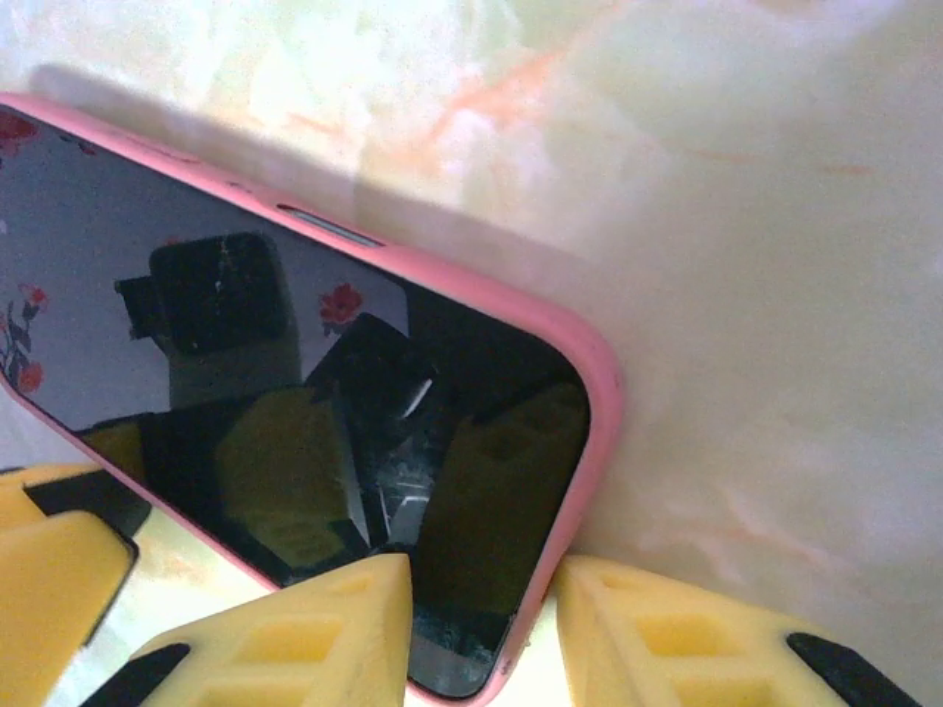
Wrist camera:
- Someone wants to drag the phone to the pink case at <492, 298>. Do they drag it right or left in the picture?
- right
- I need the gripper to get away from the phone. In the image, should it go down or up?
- down
